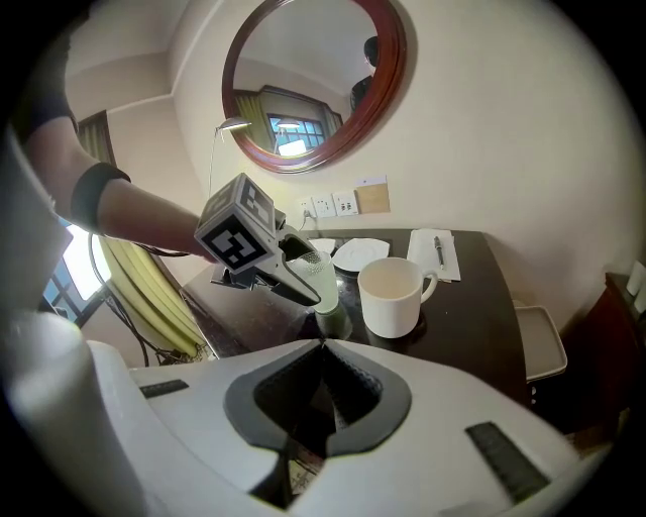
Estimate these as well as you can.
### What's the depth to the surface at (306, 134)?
Looks like 42.7 cm.

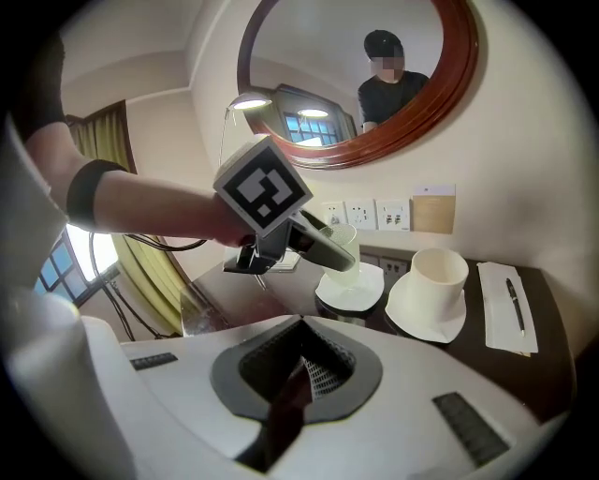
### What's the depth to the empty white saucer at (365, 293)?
Looks like 25.7 cm.

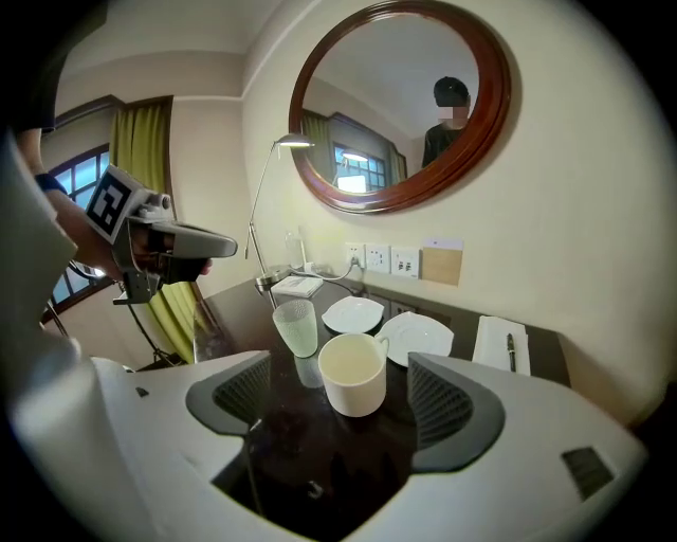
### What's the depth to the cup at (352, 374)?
Looks like 18.5 cm.

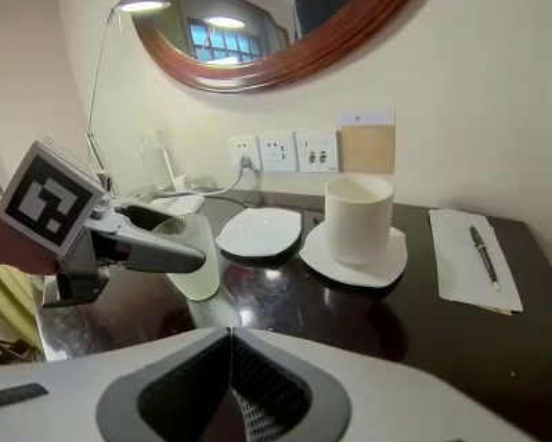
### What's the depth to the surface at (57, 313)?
Looks like 21.9 cm.

